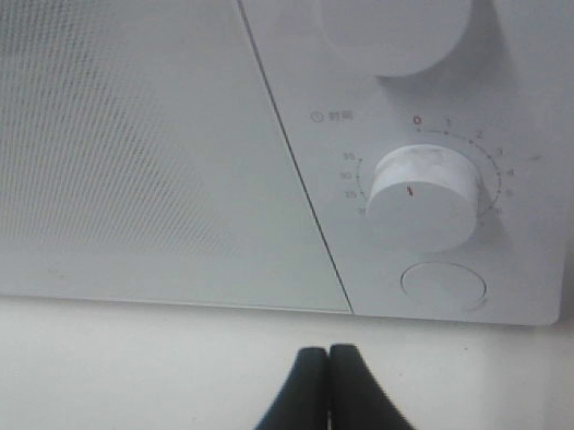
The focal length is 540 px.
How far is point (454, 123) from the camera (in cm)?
16.7
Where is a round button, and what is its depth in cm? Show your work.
Pixel: (443, 286)
Opposite edges: (402, 287), (485, 287)
Span in the image = 485 - 402 = 83 px
Actual span ~ 3.5 cm
Depth = focal length * actual span / span in the image = 540 * 3.5 / 83 = 22.8 cm
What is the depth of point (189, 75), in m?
0.18
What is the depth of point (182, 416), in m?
0.28
